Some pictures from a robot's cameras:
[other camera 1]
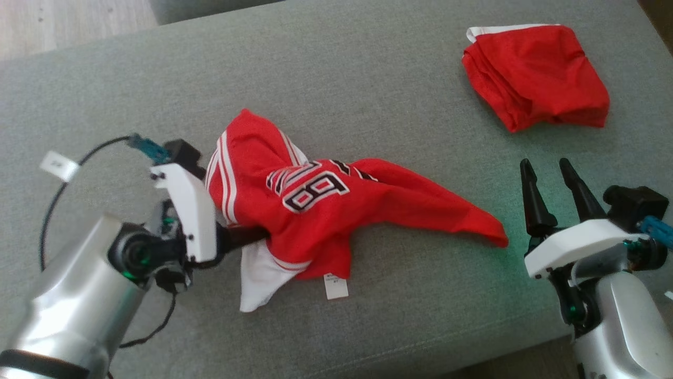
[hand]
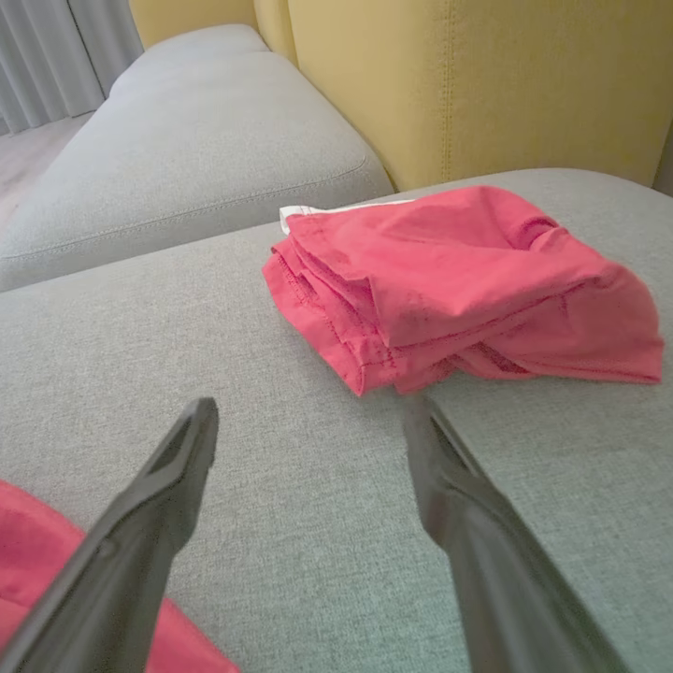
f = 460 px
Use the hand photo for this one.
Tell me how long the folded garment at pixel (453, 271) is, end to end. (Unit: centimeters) 16.7 cm
